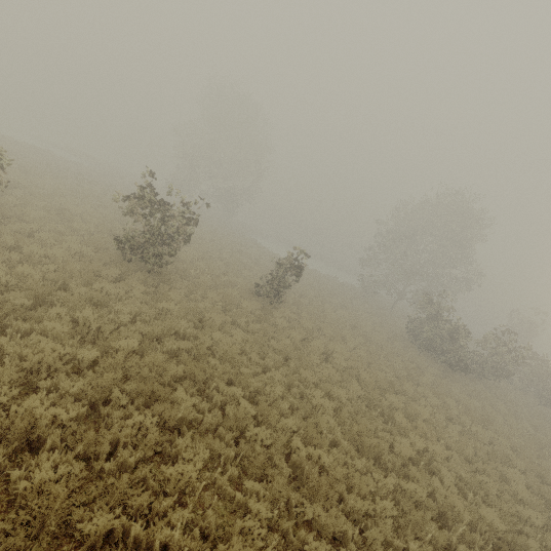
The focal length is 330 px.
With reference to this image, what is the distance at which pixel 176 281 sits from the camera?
14477 millimetres

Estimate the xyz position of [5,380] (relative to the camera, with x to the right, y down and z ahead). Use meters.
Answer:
(-4.45, 1.73, 5.42)

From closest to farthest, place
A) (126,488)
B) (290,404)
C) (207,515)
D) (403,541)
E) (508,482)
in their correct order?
(126,488), (207,515), (403,541), (290,404), (508,482)

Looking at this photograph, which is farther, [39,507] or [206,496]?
[206,496]

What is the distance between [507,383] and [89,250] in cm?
3200

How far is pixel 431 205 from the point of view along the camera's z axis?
1309 inches

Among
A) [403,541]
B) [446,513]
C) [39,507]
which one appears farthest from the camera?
[446,513]

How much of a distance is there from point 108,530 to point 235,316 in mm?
9092

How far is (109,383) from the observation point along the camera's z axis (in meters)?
6.29

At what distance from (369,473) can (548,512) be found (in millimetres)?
6170

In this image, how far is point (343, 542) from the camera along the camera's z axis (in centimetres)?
585

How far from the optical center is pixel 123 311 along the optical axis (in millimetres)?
9579

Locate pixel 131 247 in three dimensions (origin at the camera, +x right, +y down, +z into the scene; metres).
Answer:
(-5.38, -1.03, 12.31)

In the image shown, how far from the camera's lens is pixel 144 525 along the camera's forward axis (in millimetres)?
4343

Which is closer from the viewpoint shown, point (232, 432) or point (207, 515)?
point (207, 515)

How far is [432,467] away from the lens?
922cm

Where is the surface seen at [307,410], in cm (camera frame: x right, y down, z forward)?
(89, 379, 918)

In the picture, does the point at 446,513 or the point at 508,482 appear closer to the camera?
the point at 446,513

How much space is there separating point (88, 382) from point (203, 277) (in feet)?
31.5

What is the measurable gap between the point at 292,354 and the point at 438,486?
19.3 feet
